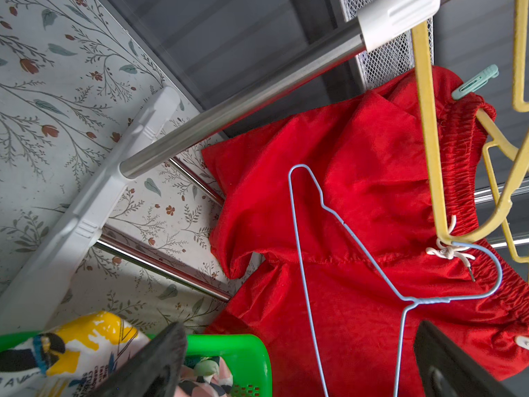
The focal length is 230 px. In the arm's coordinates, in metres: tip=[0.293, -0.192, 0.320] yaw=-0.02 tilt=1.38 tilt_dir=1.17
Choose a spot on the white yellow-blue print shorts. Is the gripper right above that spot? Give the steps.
White yellow-blue print shorts: pixel (85, 339)
Going straight down, the gripper lands at: (75, 359)
Error right in the picture ~ 0.001 m
Error up in the picture ~ 0.011 m
Picture right, in the arm's axes = (cos(yaw), sin(yaw)) = (cos(-0.02), sin(-0.02)) = (1.000, -0.020)
Picture up, in the arm's axes = (-sin(yaw), cos(yaw)) = (0.020, 1.000)
Move = error right * picture right + error up * picture up = 0.001 * (1.000, -0.020) + 0.011 * (0.020, 1.000) = (0.001, 0.011) m
Target = tip + move = (0.293, -0.192) + (0.001, 0.011) = (0.294, -0.181) m
Length of the move = sqrt(0.001**2 + 0.011**2) = 0.011 m
Lined up (within 0.02 m)? 0.011 < 0.02, so yes
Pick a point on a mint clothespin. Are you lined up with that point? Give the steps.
Mint clothespin: pixel (476, 82)
Going straight down, the gripper lands at: (75, 359)
Error right in the picture ~ 0.147 m
Error up in the picture ~ 0.291 m
Picture right, in the arm's axes = (cos(yaw), sin(yaw)) = (cos(-0.02), sin(-0.02)) = (1.000, -0.020)
Picture up, in the arm's axes = (-sin(yaw), cos(yaw)) = (0.020, 1.000)
Move = error right * picture right + error up * picture up = 0.147 * (1.000, -0.020) + 0.291 * (0.020, 1.000) = (0.153, 0.288) m
Target = tip + move = (0.293, -0.192) + (0.153, 0.288) = (0.446, 0.096) m
Length of the move = sqrt(0.153**2 + 0.288**2) = 0.326 m
Lined up (within 0.02 m)? 0.326 >= 0.02, so no
